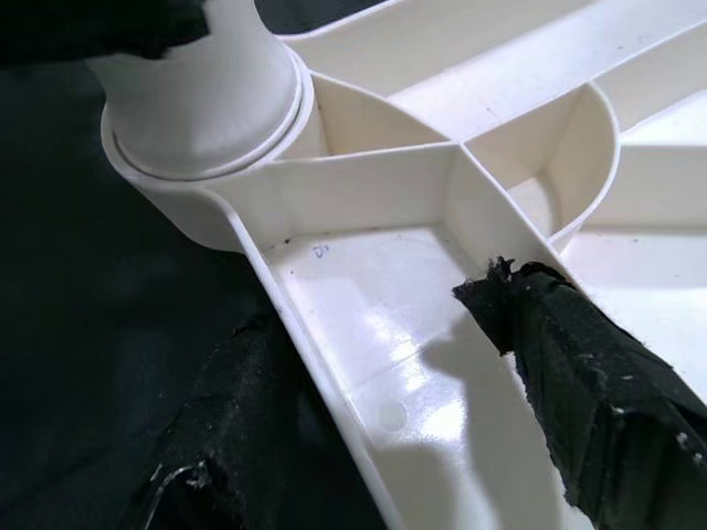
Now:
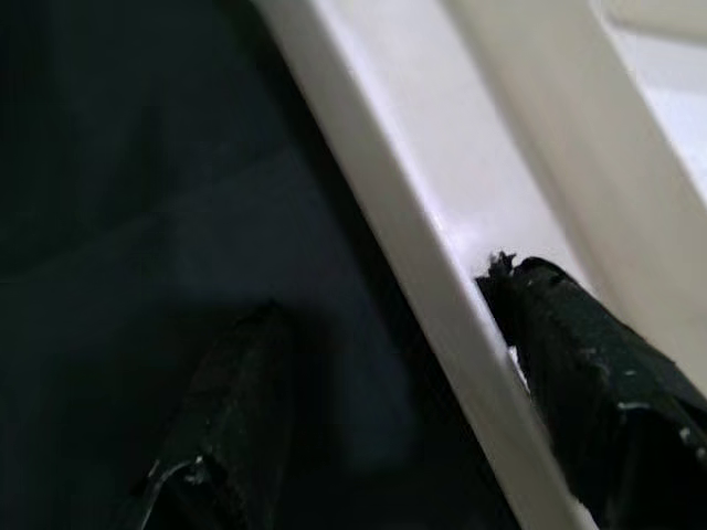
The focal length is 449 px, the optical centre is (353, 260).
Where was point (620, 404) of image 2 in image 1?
on the gripper
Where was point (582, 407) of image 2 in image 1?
on the gripper
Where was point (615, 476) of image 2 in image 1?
on the gripper
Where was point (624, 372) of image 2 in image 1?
on the gripper
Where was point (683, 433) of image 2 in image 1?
on the gripper
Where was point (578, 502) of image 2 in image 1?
on the gripper
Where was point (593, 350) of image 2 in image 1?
on the gripper
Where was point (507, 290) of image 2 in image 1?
on the gripper
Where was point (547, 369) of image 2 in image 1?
on the gripper
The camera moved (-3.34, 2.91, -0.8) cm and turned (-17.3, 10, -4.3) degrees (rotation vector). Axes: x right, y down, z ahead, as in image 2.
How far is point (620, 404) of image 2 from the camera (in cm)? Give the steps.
In image 1: it moves with the camera, so can't triangulate
Estimated depth ≈ 5.8 cm
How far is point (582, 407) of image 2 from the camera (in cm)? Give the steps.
In image 1: it moves with the camera, so can't triangulate
Estimated depth ≈ 6.4 cm
